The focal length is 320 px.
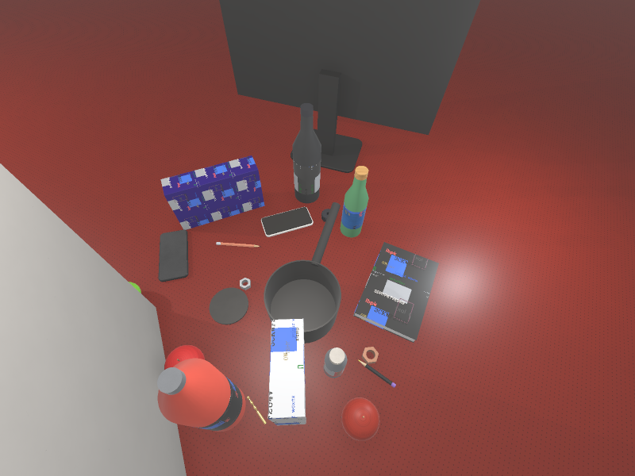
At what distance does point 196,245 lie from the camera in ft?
2.860

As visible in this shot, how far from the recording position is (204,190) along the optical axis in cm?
81.0

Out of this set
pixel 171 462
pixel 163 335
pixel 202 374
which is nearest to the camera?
pixel 202 374

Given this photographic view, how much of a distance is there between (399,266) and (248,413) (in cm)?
48.7

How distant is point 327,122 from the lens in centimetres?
96.6

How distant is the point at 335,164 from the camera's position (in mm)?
1044

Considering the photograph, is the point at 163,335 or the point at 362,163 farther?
the point at 362,163

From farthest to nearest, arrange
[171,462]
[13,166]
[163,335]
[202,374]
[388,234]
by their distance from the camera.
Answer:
[13,166], [388,234], [163,335], [171,462], [202,374]

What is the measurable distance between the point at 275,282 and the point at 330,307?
0.482ft

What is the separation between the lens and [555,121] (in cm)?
121.5

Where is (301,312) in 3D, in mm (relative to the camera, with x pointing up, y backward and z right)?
(-181, -769, -39)

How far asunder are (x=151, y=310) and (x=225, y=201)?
33.0 centimetres

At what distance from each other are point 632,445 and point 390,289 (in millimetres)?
557

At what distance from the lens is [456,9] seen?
672mm

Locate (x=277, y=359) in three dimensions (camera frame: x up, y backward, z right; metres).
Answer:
(-0.207, -0.540, -0.068)

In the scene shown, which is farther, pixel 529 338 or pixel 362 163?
pixel 362 163

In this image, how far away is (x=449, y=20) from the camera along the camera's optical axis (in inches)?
27.18

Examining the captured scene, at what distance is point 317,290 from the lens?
31.59 inches

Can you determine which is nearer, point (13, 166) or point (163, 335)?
point (163, 335)

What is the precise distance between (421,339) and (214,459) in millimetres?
498

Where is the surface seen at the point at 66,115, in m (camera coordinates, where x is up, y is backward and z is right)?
(0.449, -1.165, -0.919)

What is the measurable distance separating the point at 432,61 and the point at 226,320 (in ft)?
2.601

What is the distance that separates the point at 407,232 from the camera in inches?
35.99
